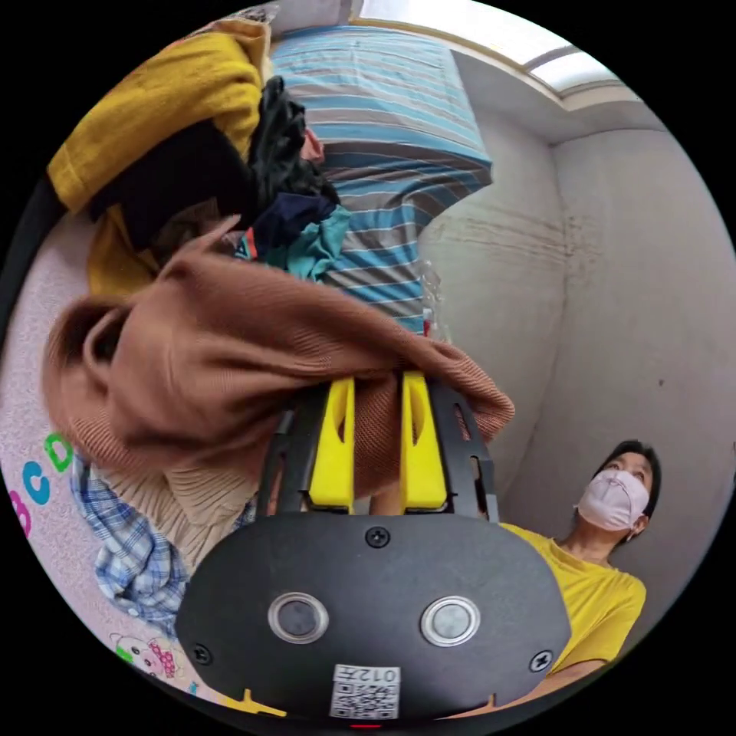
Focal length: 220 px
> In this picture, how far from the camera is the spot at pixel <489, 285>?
I'd estimate 141.9 cm.
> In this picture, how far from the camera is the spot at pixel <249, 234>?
I'd estimate 36.1 cm.
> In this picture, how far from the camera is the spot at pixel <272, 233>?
I'd estimate 41.8 cm.
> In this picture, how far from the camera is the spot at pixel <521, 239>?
I'd estimate 127.1 cm.
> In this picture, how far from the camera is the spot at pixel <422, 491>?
I'd estimate 6.4 cm.
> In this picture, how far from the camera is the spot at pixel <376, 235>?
I'd estimate 66.1 cm.
